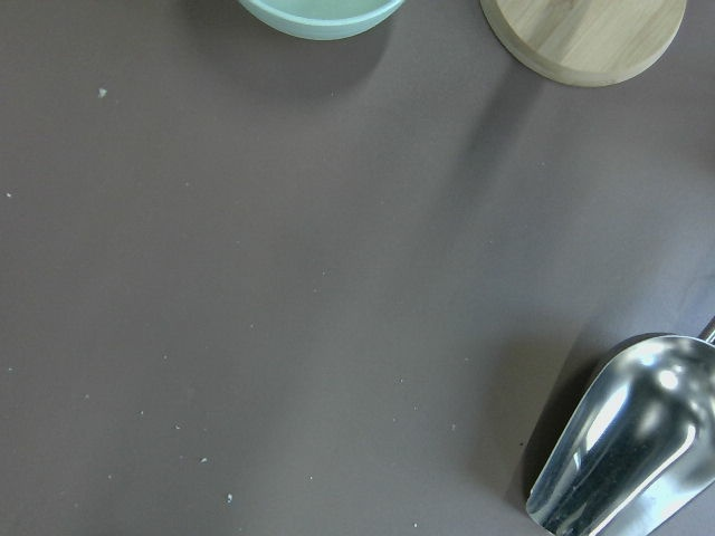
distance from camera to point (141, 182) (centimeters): 31.6
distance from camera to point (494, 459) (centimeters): 32.8
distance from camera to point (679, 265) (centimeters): 35.1
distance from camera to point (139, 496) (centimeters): 30.3
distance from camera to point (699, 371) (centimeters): 30.9
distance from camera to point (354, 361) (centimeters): 32.3
